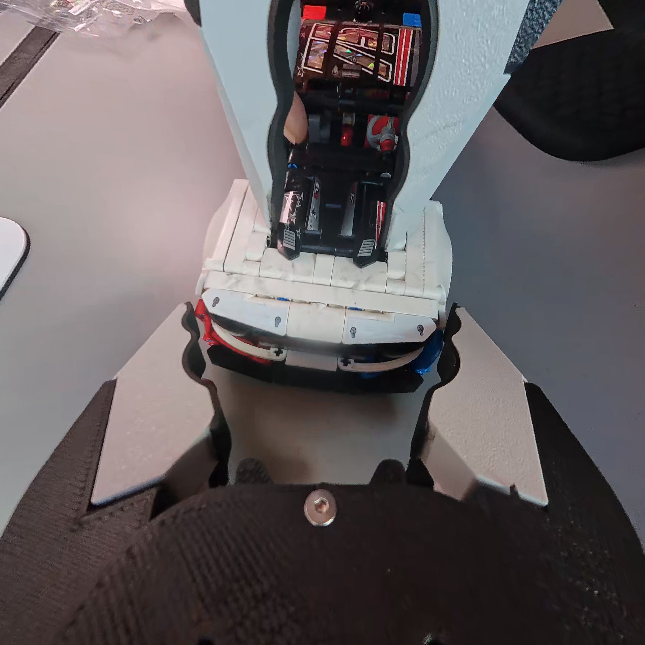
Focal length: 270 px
From the lens, the lego car at [325, 279] is about 119 mm away.
From the lens, pixel [20, 174] is about 208 mm away.
From the lens, pixel [533, 369] is about 155 mm away.
